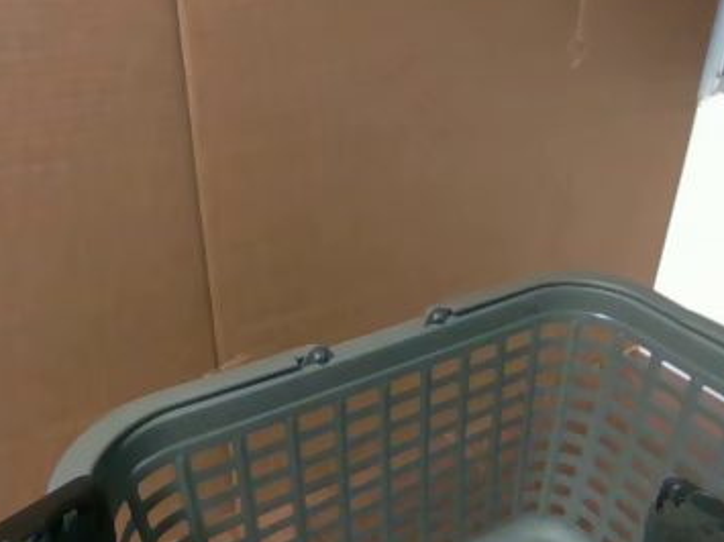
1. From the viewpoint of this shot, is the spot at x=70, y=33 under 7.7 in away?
No
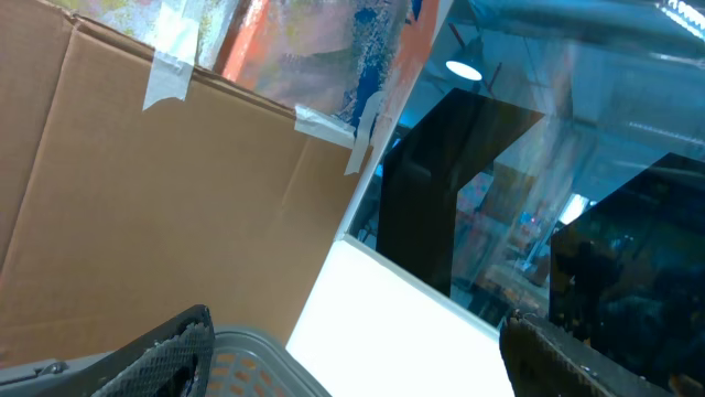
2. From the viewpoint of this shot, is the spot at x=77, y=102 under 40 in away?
Yes
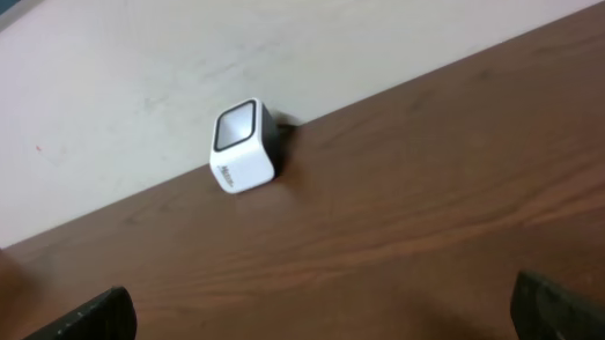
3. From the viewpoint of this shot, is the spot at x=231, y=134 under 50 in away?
Yes
